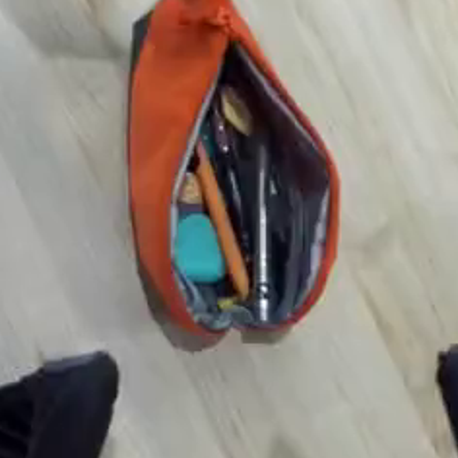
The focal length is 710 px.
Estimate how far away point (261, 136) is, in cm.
44.7
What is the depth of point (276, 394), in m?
0.469
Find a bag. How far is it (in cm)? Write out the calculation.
Position in the image: (231, 162)
Endpoints: (129, 156), (328, 156)
Apparent size = 328 − 129 = 199 px
Actual size ≈ 11.9 cm
Depth = focal length × actual size ÷ apparent size = 710 × 11.9 ÷ 199 = 42.5 cm
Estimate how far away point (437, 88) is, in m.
0.543
